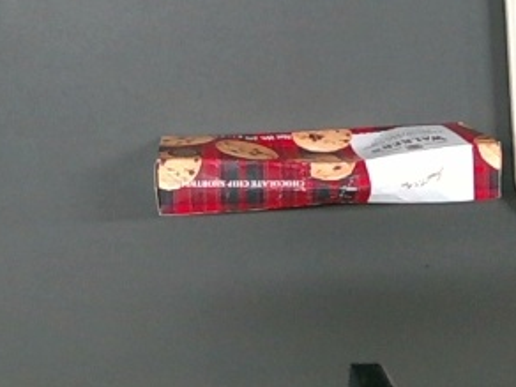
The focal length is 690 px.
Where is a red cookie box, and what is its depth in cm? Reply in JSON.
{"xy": [394, 165], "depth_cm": 46.1}
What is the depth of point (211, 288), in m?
0.561
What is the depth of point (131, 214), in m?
0.554
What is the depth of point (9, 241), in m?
0.559
